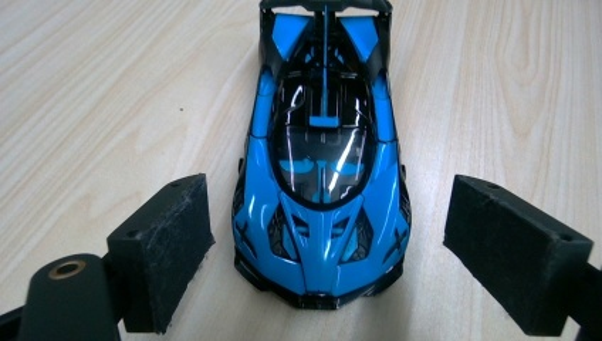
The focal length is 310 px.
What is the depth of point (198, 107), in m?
0.168
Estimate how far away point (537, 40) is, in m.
0.193
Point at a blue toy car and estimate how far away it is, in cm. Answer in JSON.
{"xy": [320, 206], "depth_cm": 11.6}
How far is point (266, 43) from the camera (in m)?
0.155
